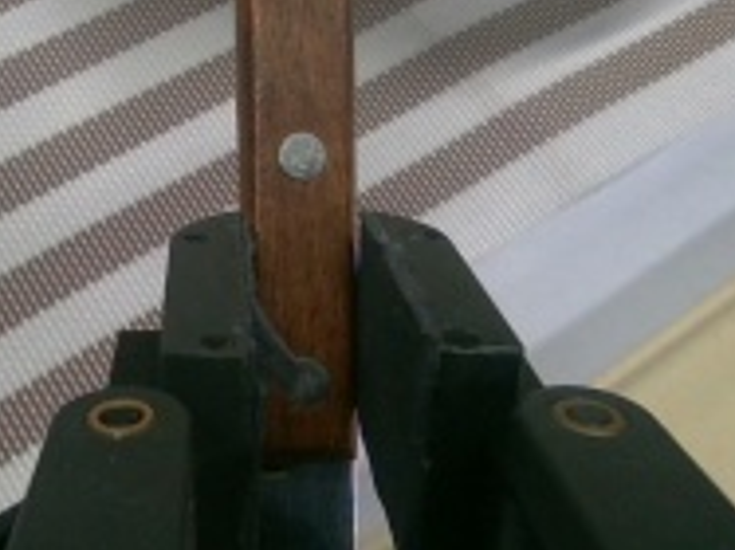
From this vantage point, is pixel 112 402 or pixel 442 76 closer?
pixel 112 402

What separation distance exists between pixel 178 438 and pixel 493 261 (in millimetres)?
134

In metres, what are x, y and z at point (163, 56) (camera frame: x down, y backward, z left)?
(-0.050, -0.190, 0.047)

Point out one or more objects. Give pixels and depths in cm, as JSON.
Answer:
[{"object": "wooden handle", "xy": [292, 100], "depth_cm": 9.4}]

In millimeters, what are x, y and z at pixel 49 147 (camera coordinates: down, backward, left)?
(-28, -176, 69)

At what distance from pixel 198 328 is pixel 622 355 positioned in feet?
0.44

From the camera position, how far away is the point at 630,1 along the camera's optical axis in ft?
0.75

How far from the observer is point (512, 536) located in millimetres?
78

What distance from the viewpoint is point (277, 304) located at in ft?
0.31

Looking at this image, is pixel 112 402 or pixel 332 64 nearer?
pixel 112 402

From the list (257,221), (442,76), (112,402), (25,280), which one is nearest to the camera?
(112,402)

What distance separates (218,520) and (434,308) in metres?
0.03

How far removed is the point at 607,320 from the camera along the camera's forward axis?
19.5 centimetres

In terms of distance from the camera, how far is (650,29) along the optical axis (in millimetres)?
226

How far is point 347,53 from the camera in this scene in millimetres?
95

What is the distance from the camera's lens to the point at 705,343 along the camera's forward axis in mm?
196

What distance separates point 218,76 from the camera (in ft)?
0.63
